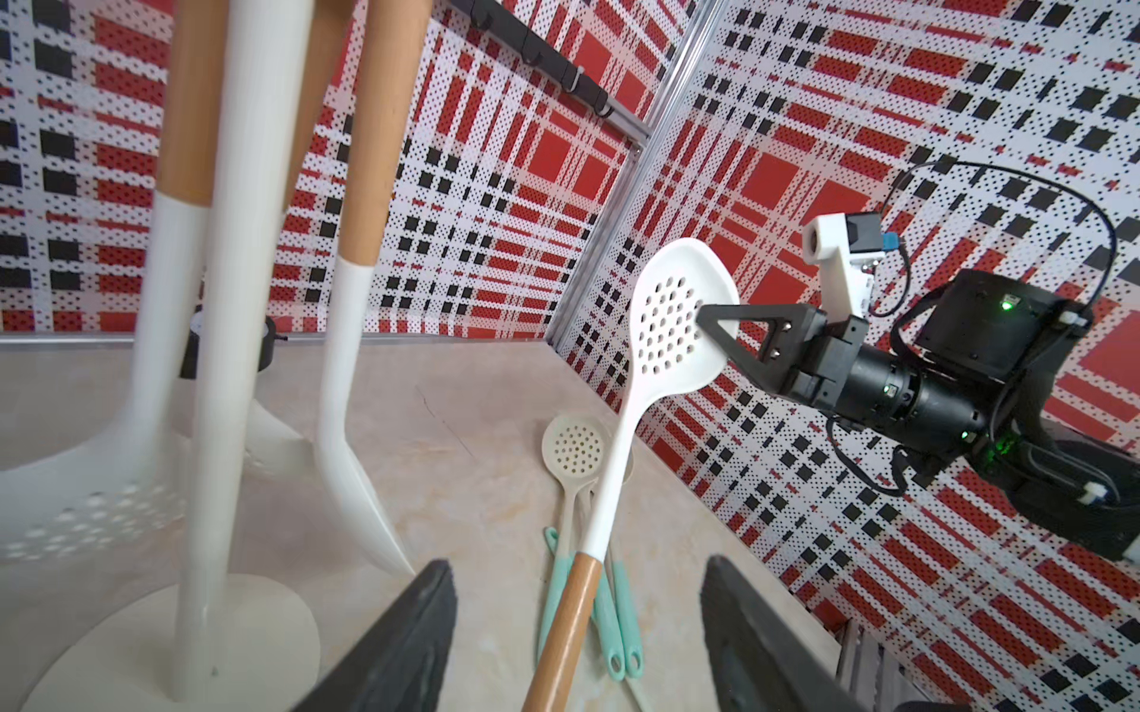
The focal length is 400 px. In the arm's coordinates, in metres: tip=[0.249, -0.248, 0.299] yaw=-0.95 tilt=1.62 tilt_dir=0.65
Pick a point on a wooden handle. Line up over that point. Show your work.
Wooden handle: pixel (362, 206)
Going straight down, the gripper lands: below the picture
Error right in the picture ~ -0.108 m
Error up in the picture ~ 0.102 m
Picture right, in the arm's axes = (cos(yaw), sin(yaw)) = (cos(-0.95), sin(-0.95)) = (0.582, -0.813)
Picture up, in the arm's axes = (-sin(yaw), cos(yaw)) = (0.813, 0.582)
Move = error right * picture right + error up * picture up = -0.108 * (0.582, -0.813) + 0.102 * (0.813, 0.582) = (0.020, 0.147) m
Target = tip + move = (0.249, -0.248) + (0.020, 0.147) = (0.269, -0.101) m
Distance to move = sqrt(0.020**2 + 0.147**2) = 0.148 m
Lined up to begin with (within 0.02 m)? 0.148 >= 0.02, so no
